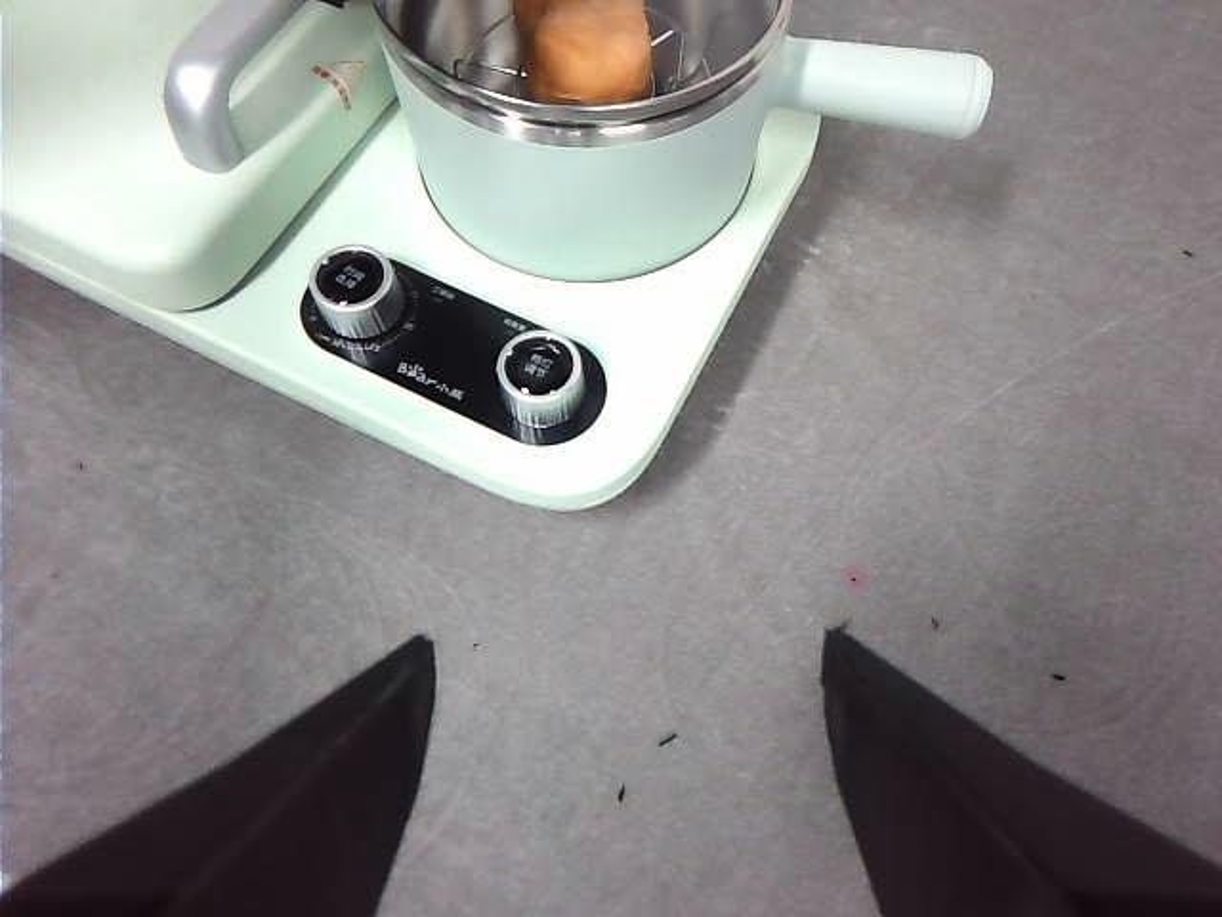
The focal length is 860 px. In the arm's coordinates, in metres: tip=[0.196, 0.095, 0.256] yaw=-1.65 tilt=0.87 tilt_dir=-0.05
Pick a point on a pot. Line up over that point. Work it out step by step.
Pot: pixel (566, 191)
Where the gripper would land: (645, 828)
Error right in the picture ≈ -0.028 m
Error up in the picture ≈ 0.204 m
Picture right, in the arm's axes = (cos(yaw), sin(yaw)) = (cos(-1.65), sin(-1.65)) = (-0.079, -0.997)
Picture up, in the arm's axes = (-sin(yaw), cos(yaw)) = (0.997, -0.079)
Move = error right × picture right + error up × picture up = -0.028 × (-0.079, -0.997) + 0.204 × (0.997, -0.079) = (0.206, 0.012) m
Target = tip + move = (0.196, 0.095) + (0.206, 0.012) = (0.402, 0.107) m
Distance to move = √(0.206² + 0.012²) = 0.206 m
Lined up before the move (within 0.02 m)? 0.206 ≥ 0.02, so no
